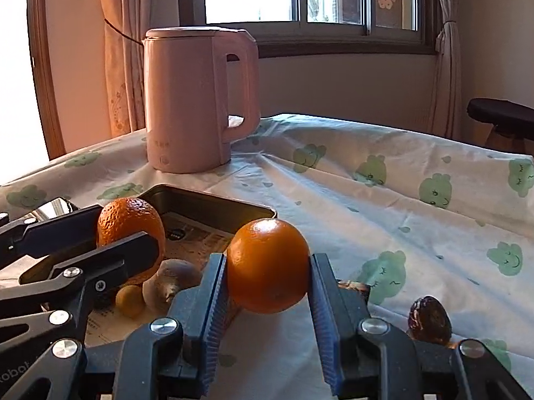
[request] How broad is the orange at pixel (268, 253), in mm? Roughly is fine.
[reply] Just about 29 mm.
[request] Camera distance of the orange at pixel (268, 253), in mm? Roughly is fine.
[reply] Around 110 mm.
